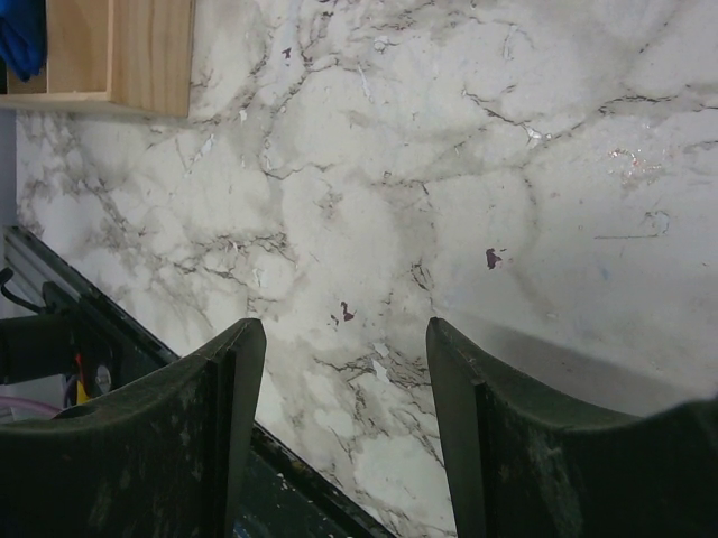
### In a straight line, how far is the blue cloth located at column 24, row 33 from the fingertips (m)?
0.334 m.

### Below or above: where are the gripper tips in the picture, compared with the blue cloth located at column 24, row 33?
Below.

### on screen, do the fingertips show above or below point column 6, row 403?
Above.

